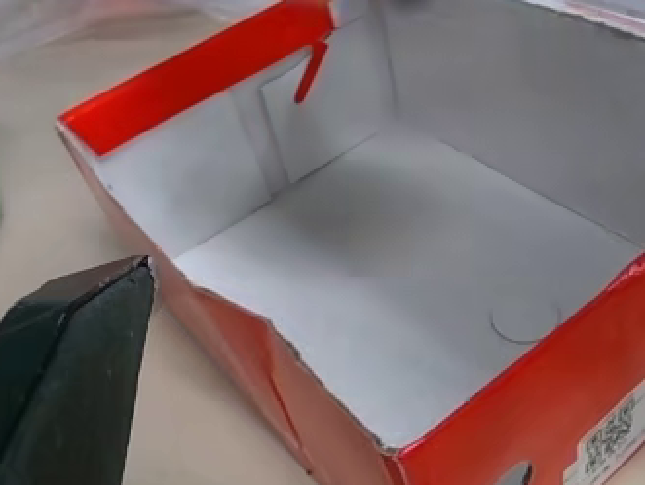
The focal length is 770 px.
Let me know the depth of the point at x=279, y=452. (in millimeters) 247 mm
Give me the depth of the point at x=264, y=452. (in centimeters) 24.8 cm
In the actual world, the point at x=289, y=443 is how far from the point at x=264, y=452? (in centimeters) 1.5 cm
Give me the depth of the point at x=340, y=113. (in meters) 0.348 m
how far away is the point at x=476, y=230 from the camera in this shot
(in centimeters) 30.1 cm
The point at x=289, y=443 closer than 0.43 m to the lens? Yes
